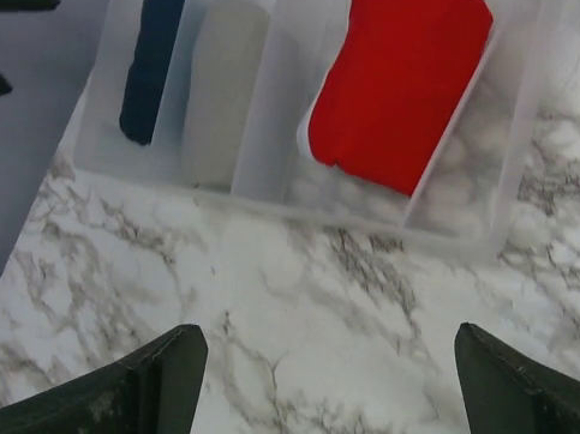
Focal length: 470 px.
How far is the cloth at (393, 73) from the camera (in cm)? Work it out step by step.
Real size ≈ 6.9 cm
Edge pixels: (339, 53), (460, 98)
Size in the image = √((460 - 339)² + (98 - 53)²) = 129 px
Depth = focal length · real size / size in the image = 470 · 6.9 / 129 = 25.1 cm
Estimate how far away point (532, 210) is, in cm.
25.1
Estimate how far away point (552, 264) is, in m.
0.24
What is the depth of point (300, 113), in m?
0.31
